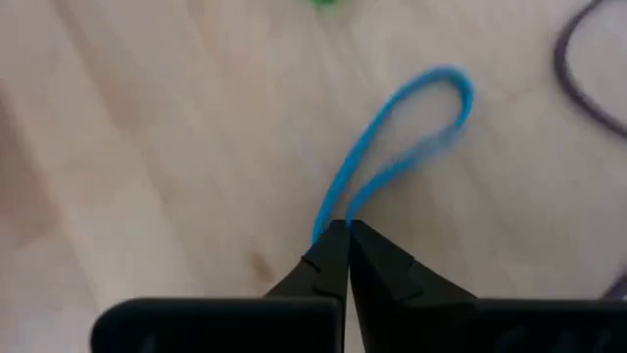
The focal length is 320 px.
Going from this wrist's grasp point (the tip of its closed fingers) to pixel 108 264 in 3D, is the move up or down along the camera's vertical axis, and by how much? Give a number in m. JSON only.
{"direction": "down", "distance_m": 0.018}

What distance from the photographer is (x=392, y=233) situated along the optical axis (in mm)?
107

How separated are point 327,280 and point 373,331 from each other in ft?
0.073

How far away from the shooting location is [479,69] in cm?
10.1

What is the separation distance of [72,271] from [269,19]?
13.7cm

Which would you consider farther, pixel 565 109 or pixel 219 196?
pixel 219 196

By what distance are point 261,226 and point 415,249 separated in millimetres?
56

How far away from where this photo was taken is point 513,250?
0.325 feet

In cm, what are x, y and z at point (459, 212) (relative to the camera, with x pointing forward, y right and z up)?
(10.3, 4.7, -1.1)

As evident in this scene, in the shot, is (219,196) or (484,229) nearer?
(484,229)

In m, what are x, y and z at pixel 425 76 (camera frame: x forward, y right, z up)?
(0.104, 0.036, 0.033)

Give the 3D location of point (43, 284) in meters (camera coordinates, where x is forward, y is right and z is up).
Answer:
(0.142, -0.123, -0.048)

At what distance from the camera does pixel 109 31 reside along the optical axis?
0.132 meters

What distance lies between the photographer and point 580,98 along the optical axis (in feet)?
0.310

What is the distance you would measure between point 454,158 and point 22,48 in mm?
191

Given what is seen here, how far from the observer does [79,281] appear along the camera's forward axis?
13.7 centimetres

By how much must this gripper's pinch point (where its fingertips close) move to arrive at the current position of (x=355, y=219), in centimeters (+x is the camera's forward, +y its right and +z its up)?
(0.1, 0.3, 0.4)

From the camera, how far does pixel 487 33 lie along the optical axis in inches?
3.93

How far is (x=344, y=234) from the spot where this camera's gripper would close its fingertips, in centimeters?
1.8

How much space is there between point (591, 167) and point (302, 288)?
95 mm

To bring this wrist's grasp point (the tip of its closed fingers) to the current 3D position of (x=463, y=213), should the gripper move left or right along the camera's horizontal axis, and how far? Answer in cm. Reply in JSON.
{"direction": "right", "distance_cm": 3.8}

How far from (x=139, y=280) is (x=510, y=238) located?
0.140 meters

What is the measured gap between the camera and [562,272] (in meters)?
0.096

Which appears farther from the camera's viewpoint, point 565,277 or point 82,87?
point 82,87

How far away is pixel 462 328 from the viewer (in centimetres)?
3.8
